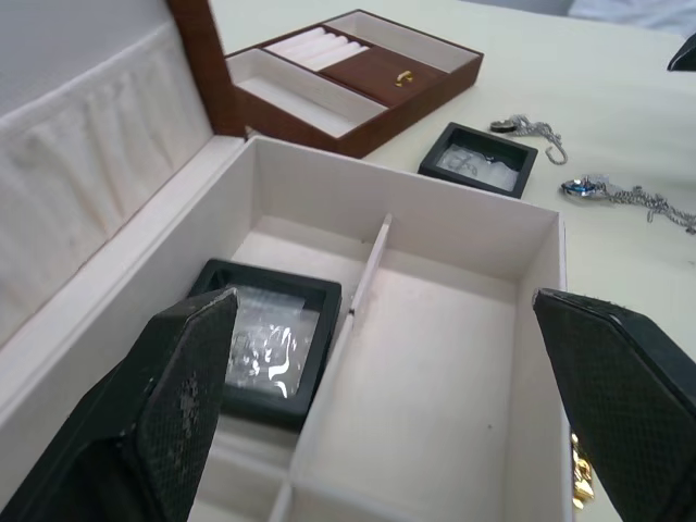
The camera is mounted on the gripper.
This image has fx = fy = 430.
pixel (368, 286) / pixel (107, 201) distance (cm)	12.0
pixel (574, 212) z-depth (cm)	29.0
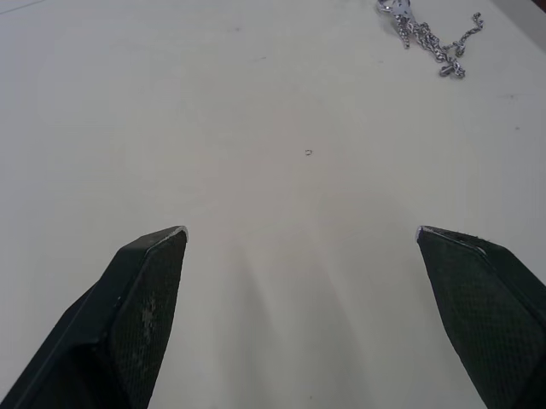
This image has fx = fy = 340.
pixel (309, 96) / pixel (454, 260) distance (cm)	13.6
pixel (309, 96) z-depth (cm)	19.2
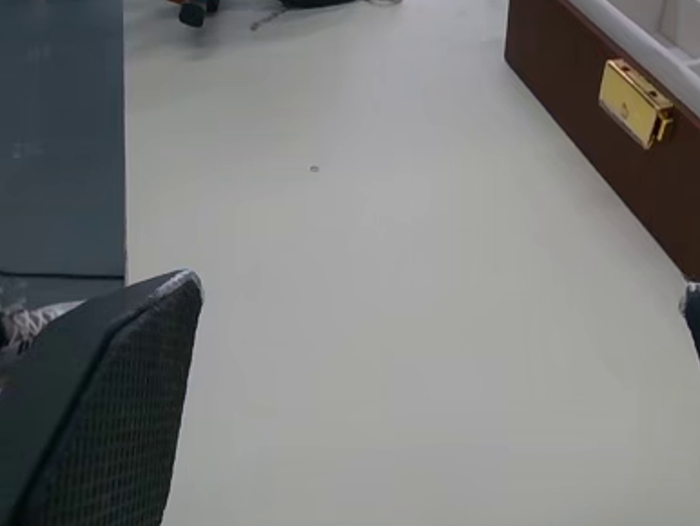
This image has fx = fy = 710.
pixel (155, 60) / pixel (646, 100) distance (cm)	23.8
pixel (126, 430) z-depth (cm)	7.5
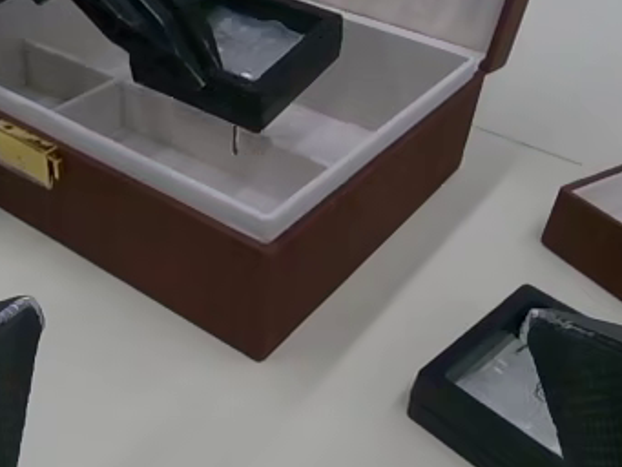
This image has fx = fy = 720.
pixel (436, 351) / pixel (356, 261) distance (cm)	5.0
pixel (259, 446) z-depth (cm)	22.3
